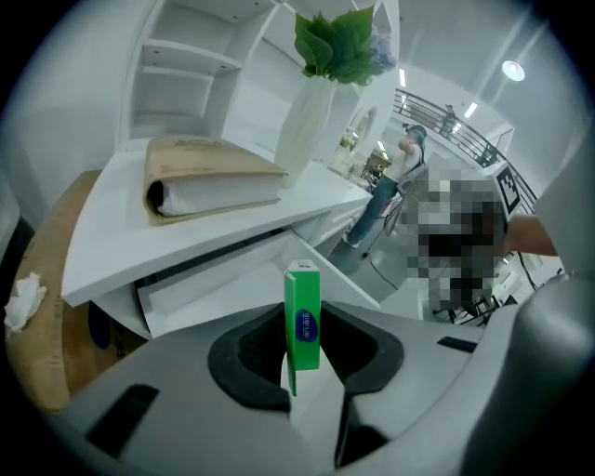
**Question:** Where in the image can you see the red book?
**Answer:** I can't see the red book here.

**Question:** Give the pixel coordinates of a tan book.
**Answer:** (210, 177)

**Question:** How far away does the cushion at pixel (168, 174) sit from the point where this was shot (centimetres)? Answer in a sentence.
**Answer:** I can't answer that: there isn't a cushion in the photo.

